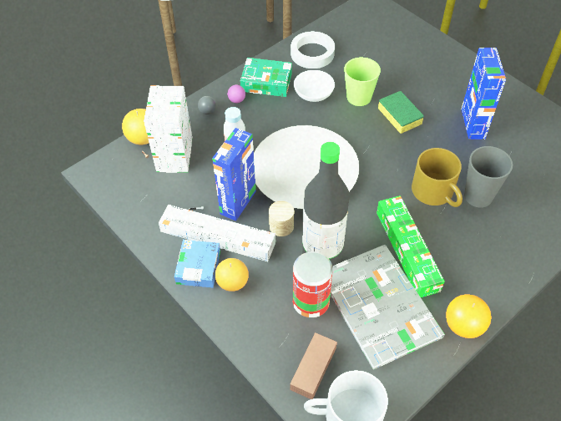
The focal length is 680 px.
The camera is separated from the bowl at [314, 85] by 5 feet.
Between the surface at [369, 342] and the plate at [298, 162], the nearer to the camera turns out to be the surface at [369, 342].
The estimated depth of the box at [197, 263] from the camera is 4 feet.
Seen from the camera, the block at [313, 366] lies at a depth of 4 feet.
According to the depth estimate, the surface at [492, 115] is 5 feet from the camera.
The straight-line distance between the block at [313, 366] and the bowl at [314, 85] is 2 feet.
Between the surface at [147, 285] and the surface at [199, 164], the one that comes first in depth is the surface at [199, 164].
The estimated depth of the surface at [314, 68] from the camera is 5 feet.
